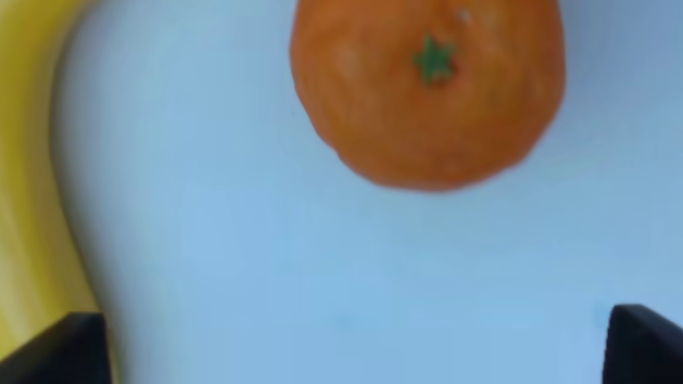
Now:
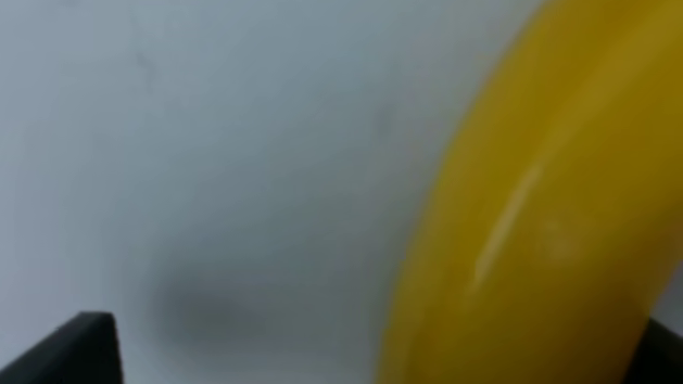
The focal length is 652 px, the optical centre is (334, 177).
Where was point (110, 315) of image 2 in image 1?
on the gripper
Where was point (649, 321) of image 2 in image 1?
on the gripper
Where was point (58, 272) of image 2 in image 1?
out of view
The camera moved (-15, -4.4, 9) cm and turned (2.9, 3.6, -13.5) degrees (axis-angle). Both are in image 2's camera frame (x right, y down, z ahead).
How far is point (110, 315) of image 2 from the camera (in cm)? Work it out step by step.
In image 1: it moves with the camera, so can't triangulate
Estimated depth ≈ 11.5 cm
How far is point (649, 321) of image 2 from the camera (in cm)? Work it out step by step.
In image 1: it moves with the camera, so can't triangulate
Estimated depth ≈ 10.7 cm
